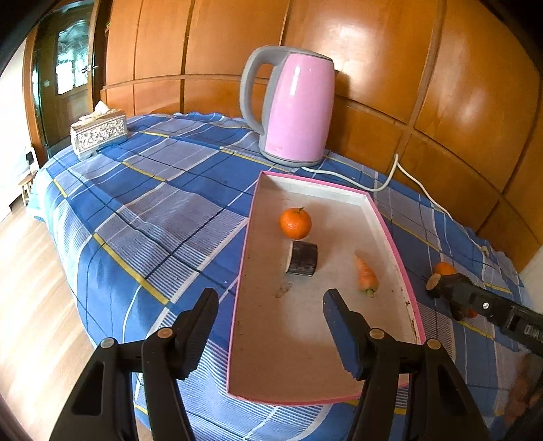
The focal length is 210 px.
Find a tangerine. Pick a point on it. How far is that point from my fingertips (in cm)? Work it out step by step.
Where the fingertips would meet: at (269, 290), depth: about 13.1 cm
Tangerine: at (295, 221), depth: about 23.9 cm
Forward = object depth - fingertip depth = 23.9 - 13.1 = 10.8 cm
Right of the fingertips: about 2.9 cm
Down from the fingertips: about -5.2 cm
Distance = sqrt(forward^2 + right^2 + down^2) = sqrt(10.8^2 + 2.9^2 + (-5.2)^2) = 12.3 cm
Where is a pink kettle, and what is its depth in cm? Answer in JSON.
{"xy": [298, 98], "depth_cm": 31.5}
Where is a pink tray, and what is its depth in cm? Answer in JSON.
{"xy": [283, 359], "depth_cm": 15.7}
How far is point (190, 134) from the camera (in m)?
0.49
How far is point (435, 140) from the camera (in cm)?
37.0
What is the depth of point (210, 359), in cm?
15.0
